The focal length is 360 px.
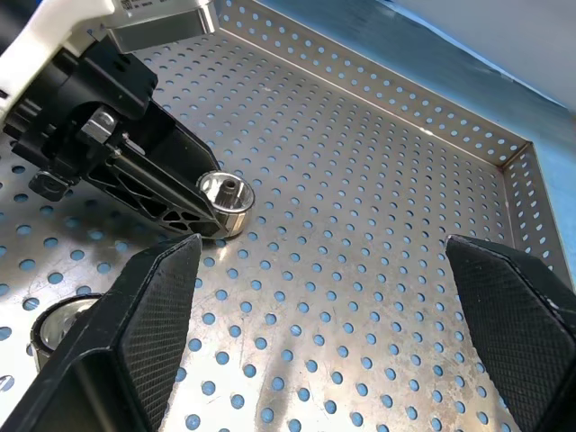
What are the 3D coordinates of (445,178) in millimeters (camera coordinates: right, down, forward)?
(154, -34, 334)

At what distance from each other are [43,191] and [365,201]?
20.8cm

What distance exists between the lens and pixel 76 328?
0.060m

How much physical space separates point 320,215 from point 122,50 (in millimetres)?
161

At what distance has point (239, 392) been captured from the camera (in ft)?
0.542

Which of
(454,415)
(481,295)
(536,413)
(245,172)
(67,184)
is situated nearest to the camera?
(536,413)

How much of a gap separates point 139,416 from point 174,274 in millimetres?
30

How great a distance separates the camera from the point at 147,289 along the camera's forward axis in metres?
0.069

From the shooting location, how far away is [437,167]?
0.341 m

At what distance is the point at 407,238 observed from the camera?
0.880 feet

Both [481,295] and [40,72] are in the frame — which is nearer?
[481,295]

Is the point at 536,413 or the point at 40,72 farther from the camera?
the point at 40,72

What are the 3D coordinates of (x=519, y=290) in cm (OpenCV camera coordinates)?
(4.7, 1.5, 7.0)

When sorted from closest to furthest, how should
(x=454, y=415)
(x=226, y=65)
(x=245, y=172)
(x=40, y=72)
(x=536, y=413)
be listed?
(x=536, y=413), (x=40, y=72), (x=454, y=415), (x=245, y=172), (x=226, y=65)

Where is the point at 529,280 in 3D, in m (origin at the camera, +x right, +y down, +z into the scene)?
(0.048, 0.013, 0.069)

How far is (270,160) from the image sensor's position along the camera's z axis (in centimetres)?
27.0

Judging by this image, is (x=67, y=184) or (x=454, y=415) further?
(x=454, y=415)

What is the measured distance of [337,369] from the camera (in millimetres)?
189

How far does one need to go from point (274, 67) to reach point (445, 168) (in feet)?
0.637

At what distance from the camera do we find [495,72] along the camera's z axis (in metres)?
0.555

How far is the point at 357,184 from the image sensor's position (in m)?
0.284

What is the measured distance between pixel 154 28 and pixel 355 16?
1.485 ft

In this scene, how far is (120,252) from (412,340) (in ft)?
0.581
